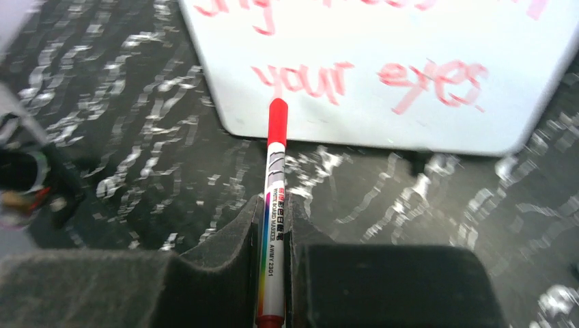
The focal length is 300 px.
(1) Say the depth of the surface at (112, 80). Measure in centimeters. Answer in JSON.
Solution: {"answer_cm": 45.2}
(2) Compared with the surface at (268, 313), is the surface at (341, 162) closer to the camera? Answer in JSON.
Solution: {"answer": false}
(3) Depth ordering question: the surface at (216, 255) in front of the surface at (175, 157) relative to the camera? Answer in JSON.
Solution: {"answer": true}
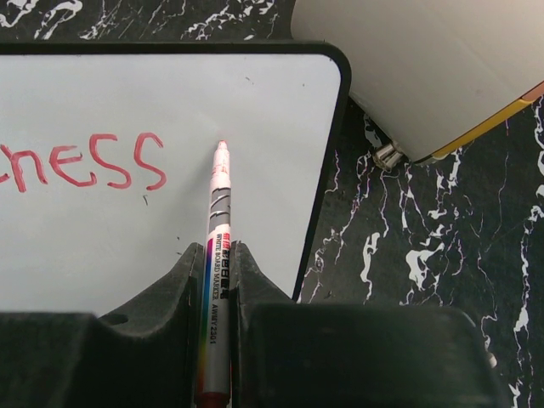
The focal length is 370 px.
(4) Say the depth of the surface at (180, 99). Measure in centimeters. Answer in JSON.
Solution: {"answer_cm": 17.4}
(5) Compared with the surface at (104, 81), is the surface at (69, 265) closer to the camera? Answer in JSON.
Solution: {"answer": false}
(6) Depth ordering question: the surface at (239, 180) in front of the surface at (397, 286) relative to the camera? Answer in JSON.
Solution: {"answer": true}
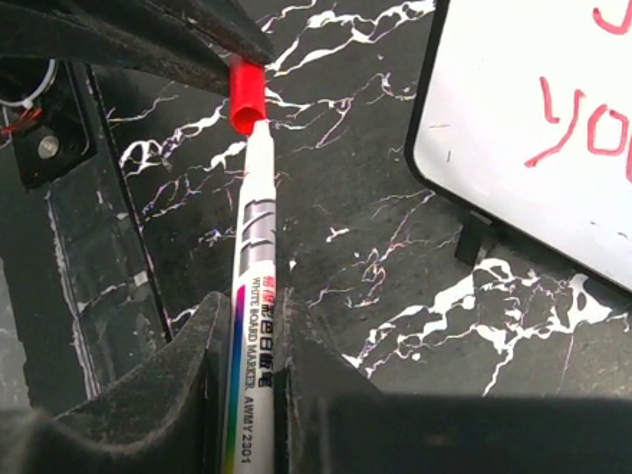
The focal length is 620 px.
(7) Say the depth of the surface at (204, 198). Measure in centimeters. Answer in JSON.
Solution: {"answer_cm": 43.7}
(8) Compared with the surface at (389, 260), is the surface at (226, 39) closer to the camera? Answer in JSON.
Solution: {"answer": true}
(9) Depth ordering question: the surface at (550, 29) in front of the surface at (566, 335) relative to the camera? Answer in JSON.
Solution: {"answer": true}
